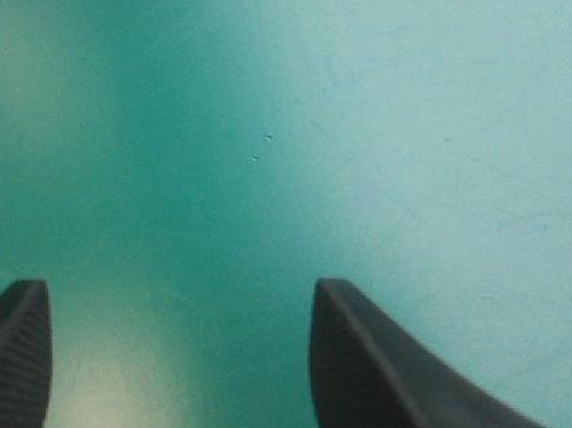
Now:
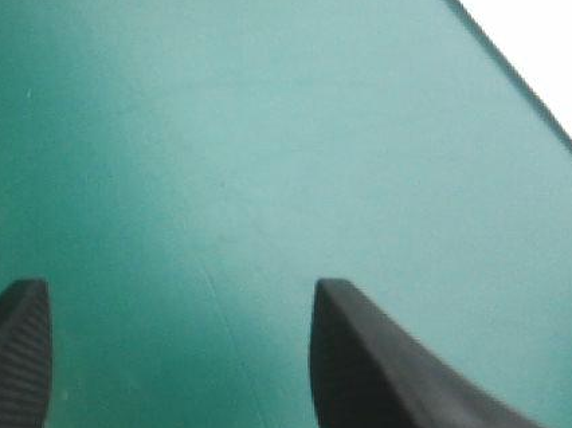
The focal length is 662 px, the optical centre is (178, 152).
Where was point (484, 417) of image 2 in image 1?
on the gripper
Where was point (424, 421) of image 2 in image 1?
on the gripper
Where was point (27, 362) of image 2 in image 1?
on the gripper
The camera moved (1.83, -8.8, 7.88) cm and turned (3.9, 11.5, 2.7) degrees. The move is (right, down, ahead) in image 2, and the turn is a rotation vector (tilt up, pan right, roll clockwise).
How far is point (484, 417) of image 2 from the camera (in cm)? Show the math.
In image 1: it moves with the camera, so can't triangulate
Estimated depth ≈ 7.5 cm
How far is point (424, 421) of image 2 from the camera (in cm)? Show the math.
In image 1: it moves with the camera, so can't triangulate
Estimated depth ≈ 7.4 cm
